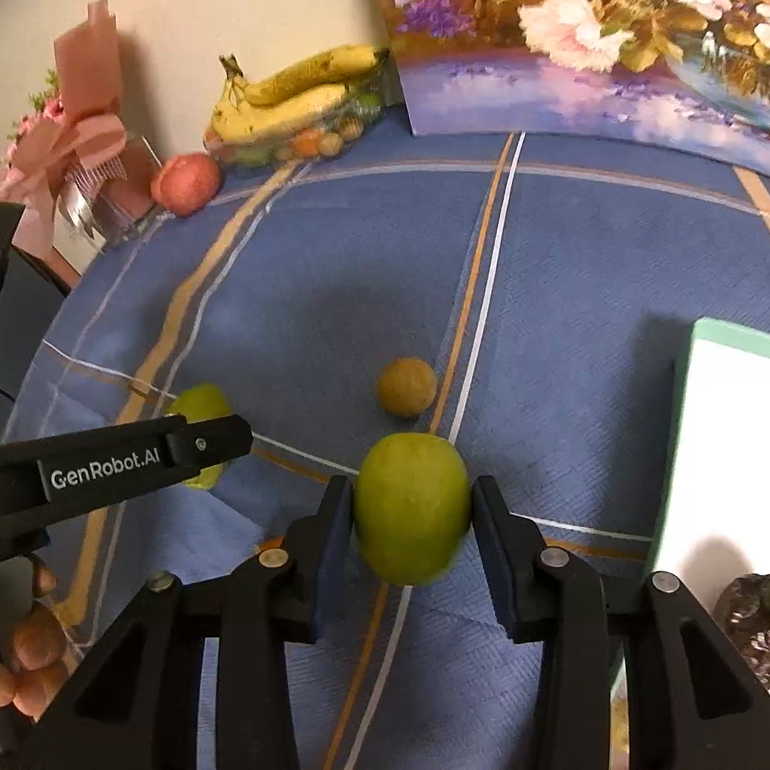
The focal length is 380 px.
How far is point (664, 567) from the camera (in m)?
0.11
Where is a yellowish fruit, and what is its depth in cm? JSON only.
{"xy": [411, 506], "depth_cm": 10.7}
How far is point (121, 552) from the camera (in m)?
0.18
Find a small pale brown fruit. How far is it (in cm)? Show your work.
Position in the image: (408, 383)
Endpoints: (376, 387), (436, 387)
Size in the image = 436 - 376 = 60 px
Actual size ≈ 2.6 cm
Distance = focal length * actual size / size in the image = 380 * 2.6 / 60 = 16.5 cm
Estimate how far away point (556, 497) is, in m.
0.14
